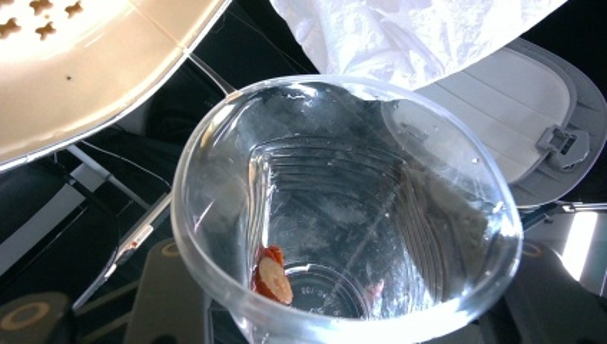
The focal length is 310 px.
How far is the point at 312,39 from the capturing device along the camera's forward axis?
23.8cm

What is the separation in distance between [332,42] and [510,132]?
0.749ft

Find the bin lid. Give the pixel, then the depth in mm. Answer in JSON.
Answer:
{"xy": [516, 108], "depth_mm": 332}

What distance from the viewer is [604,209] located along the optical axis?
342mm

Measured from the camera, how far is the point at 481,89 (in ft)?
1.102

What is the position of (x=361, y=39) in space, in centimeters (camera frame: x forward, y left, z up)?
(21.9, -4.1, 9.3)

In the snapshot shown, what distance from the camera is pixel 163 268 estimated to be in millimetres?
66

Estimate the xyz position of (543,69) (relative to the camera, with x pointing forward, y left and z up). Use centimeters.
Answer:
(34.0, -26.5, 11.2)

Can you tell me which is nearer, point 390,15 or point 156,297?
point 156,297

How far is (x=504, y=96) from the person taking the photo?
33.5 centimetres

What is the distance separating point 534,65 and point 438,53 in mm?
223

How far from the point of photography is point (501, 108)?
1.091 ft

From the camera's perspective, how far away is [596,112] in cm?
31.9

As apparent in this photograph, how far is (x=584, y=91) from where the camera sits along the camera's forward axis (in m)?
0.328

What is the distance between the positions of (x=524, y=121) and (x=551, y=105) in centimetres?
3.5

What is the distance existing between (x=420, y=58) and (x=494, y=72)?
0.189 metres
